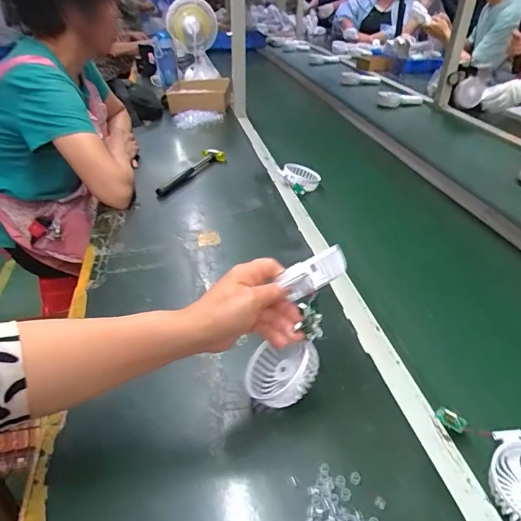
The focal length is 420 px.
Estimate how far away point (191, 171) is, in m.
1.013
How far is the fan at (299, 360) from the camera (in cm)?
47.0
